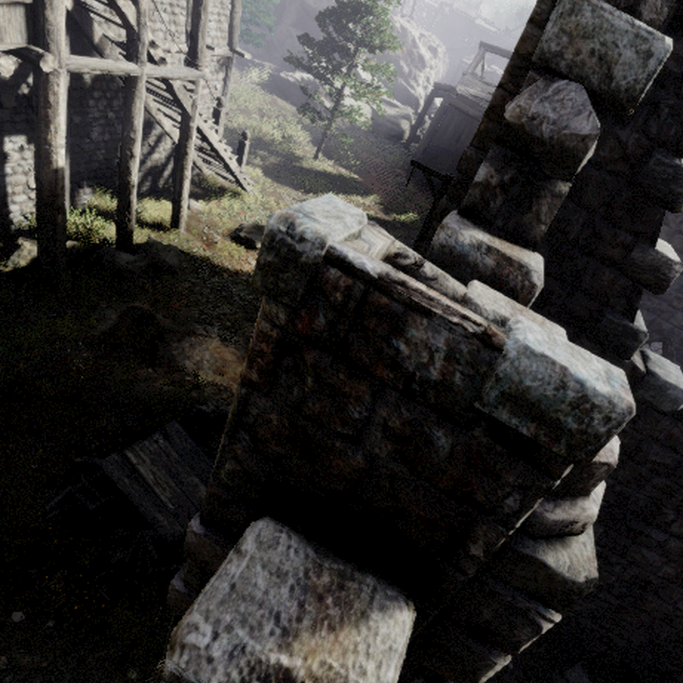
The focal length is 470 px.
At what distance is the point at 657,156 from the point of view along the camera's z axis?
5.34 meters

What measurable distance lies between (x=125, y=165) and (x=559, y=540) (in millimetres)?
13767

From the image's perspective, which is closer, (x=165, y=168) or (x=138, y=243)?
(x=138, y=243)

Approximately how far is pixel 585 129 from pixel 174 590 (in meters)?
3.80

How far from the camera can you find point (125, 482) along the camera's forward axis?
8396 millimetres

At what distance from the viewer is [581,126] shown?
287 centimetres

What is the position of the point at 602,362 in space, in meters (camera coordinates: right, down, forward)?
(0.94, 0.08, 1.62)

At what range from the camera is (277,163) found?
2430 cm

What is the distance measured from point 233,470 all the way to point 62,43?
11.0 meters

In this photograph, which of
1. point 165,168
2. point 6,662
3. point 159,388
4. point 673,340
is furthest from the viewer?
point 165,168

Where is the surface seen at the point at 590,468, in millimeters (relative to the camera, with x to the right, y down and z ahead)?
(1083, 553, 1935)

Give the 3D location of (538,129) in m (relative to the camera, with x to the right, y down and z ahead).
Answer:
(1.25, -1.32, 2.95)

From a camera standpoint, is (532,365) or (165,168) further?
(165,168)

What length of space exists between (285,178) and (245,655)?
76.9 feet

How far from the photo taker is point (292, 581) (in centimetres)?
180

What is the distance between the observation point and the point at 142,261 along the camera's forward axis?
14.1 meters

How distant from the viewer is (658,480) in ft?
22.8

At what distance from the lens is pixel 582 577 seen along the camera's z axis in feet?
6.46

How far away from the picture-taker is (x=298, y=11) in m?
35.9

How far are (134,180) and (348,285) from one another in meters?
13.4

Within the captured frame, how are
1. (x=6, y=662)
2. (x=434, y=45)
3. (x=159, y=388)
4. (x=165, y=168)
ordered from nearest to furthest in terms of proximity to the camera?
1. (x=6, y=662)
2. (x=159, y=388)
3. (x=165, y=168)
4. (x=434, y=45)

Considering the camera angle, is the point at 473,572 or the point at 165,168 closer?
the point at 473,572

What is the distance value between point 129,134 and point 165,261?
3372mm
